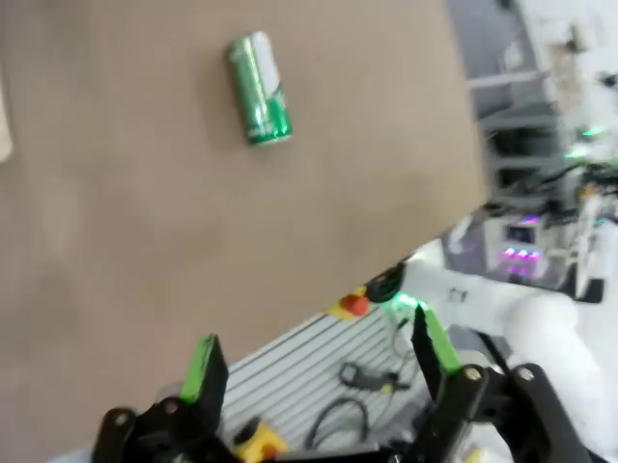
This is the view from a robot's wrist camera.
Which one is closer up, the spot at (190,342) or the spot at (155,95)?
spot at (155,95)
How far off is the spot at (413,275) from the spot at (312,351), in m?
0.29
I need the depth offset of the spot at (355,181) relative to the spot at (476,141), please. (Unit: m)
-0.20
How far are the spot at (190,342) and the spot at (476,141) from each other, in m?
0.71
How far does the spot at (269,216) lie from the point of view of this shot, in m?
0.45
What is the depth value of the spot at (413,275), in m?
0.78
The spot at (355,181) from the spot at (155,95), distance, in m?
0.31
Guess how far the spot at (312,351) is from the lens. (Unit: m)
0.69
